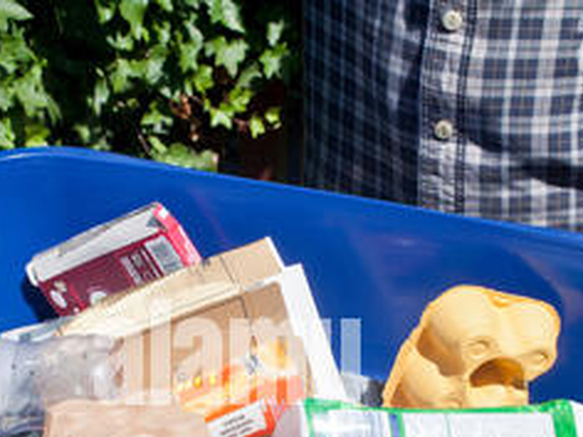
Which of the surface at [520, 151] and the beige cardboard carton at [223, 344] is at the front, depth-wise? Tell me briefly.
The beige cardboard carton at [223, 344] is closest.
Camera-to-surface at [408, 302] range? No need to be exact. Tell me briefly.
It's about 98 cm away.
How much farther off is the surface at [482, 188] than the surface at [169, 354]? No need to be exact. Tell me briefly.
Just about 16 cm.
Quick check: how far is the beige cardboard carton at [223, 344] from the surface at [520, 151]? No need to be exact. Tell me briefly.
~28 cm
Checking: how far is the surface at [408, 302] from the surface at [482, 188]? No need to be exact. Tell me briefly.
Roughly 15 cm in a straight line.
